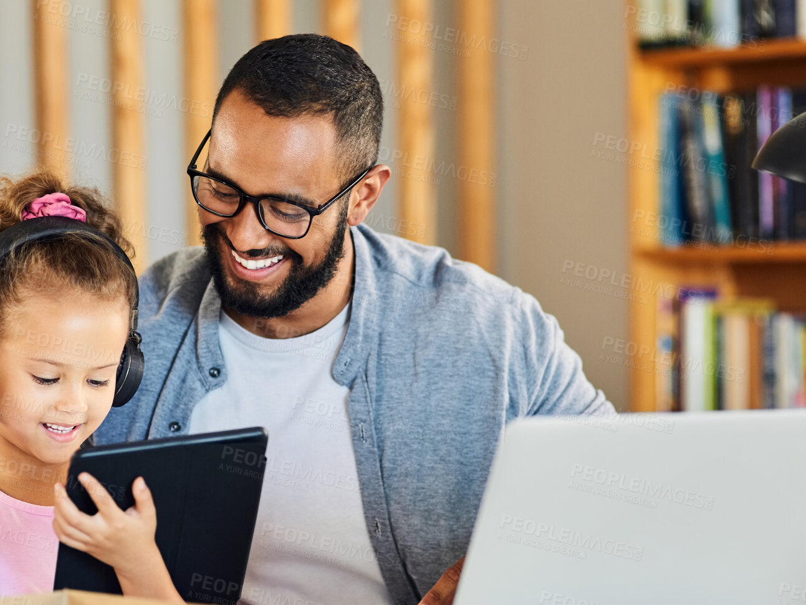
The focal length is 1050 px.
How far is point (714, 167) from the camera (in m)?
2.320
